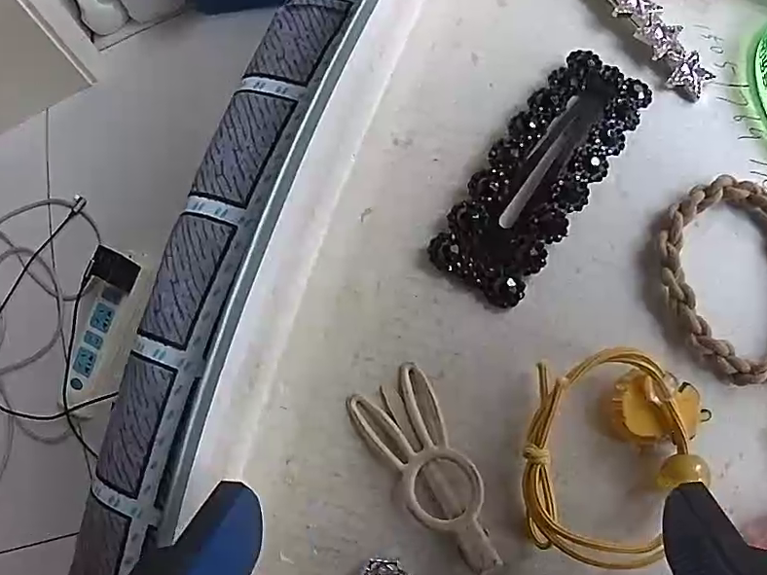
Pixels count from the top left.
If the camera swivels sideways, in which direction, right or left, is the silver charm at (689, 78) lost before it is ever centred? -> Left
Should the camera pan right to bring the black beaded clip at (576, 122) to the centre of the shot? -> Yes
